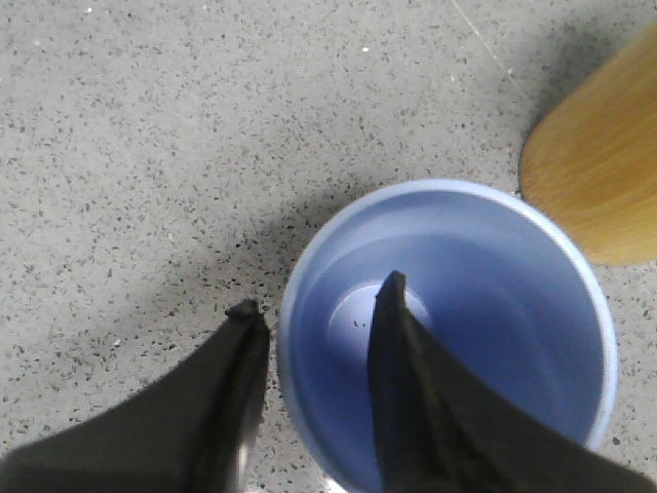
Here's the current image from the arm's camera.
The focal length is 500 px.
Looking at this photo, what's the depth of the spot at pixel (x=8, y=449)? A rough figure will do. Its depth is about 20 cm.
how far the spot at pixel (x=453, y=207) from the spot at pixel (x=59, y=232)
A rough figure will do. Just about 17 cm.
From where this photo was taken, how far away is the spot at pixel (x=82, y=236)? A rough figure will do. It's roughly 22 cm from the lens.
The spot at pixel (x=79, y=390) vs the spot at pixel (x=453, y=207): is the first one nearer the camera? No.
